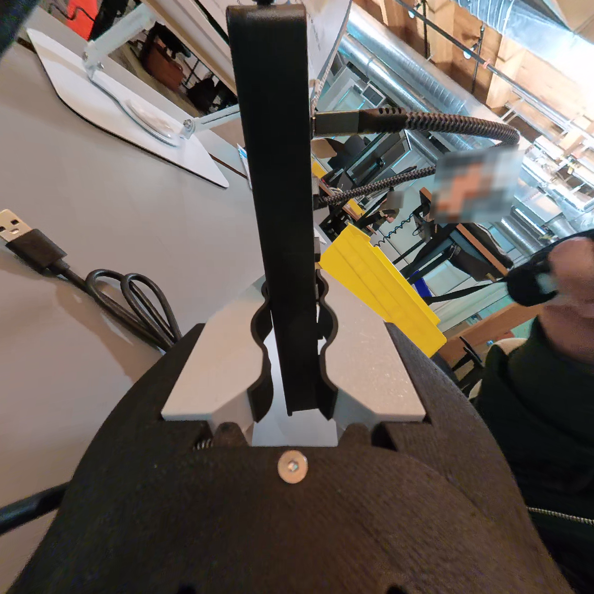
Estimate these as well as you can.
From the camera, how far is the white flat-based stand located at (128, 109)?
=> The depth is 12.5 inches.
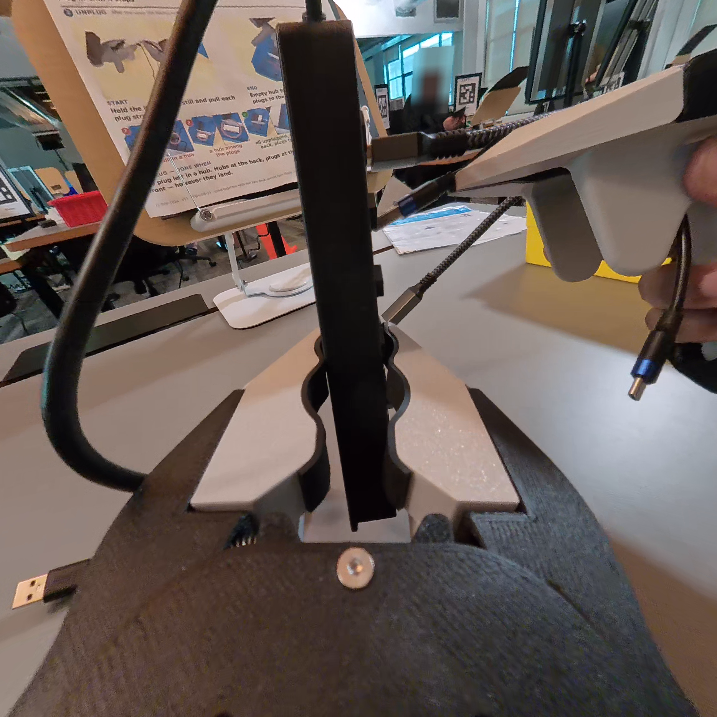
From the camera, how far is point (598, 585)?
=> The depth is 2.0 inches.
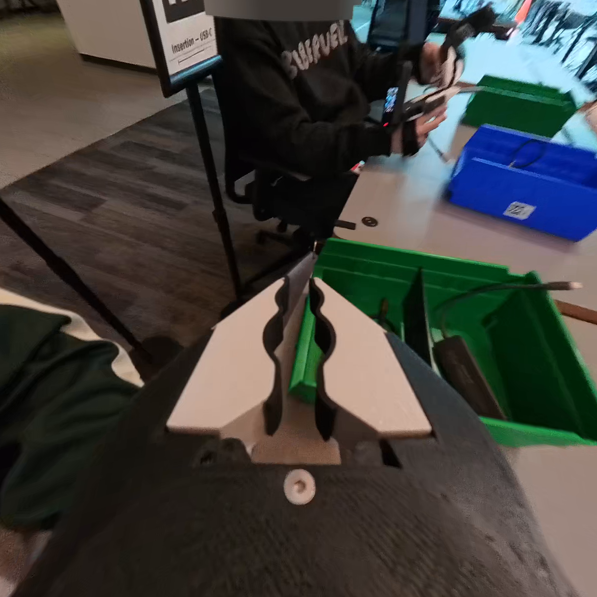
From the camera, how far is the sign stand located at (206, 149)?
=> The depth is 25.2 inches.
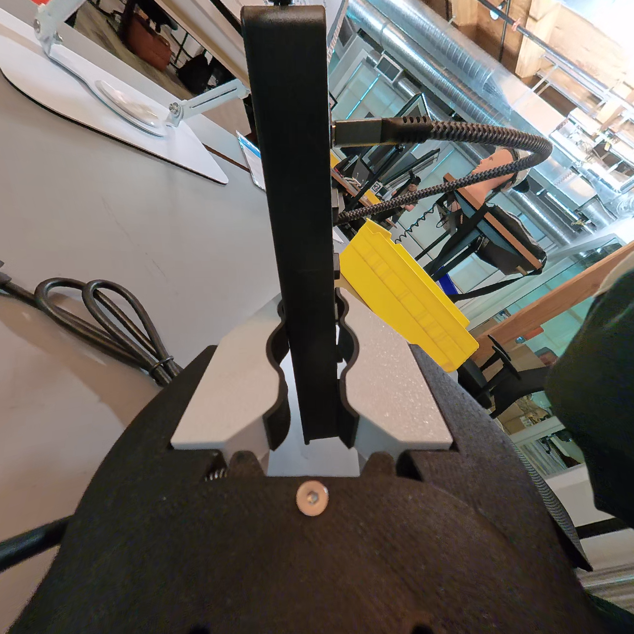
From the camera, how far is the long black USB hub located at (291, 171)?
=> The depth is 3.1 inches.
